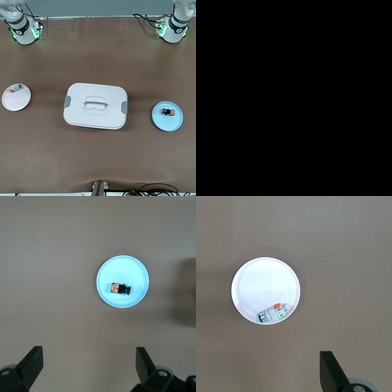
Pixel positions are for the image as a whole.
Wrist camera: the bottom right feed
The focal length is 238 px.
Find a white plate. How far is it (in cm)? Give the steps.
Location: (261, 281)
Edge pixels: (231, 291), (300, 291)
Apparent span = 300 - 231 = 69 px
Physical span ≈ 18.6 cm
Distance = focal length · physical span / apparent span = 238 · 18.6 / 69 = 64.2 cm
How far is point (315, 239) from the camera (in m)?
0.628
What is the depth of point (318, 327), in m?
0.658
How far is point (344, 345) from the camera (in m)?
0.661
